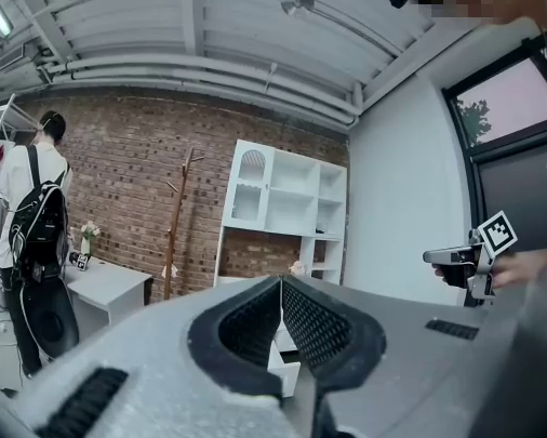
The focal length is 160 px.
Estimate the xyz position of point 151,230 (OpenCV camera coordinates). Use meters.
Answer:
(-1.038, 0.127, 1.229)

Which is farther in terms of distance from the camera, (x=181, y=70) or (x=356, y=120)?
(x=356, y=120)

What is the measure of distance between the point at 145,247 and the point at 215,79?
1.606 metres

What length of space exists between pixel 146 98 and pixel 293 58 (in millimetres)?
1586

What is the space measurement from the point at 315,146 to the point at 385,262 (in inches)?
54.07

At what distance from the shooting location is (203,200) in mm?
1355

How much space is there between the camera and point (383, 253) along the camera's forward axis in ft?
4.329

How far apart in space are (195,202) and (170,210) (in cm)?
22.8

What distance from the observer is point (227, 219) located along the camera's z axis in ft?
3.590

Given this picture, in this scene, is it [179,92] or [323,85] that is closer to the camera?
[179,92]

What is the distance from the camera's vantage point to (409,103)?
101.2 cm

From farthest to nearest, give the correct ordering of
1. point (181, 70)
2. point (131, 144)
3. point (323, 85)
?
point (323, 85), point (131, 144), point (181, 70)

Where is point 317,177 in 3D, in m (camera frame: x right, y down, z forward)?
(0.369, -0.341, 1.311)

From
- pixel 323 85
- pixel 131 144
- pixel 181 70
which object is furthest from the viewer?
pixel 323 85

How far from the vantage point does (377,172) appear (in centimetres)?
142.5

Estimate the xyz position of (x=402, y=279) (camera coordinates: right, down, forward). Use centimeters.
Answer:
(103.7, 52.3, 110.4)

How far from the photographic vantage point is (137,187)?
1.189m

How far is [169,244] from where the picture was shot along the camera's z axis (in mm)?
916

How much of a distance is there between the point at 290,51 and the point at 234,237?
1864 millimetres

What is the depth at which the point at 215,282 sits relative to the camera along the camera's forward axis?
108.8 cm

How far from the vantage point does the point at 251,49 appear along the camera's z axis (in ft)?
3.548

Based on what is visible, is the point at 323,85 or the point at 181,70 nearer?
the point at 181,70

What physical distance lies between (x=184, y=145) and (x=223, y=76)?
0.733m
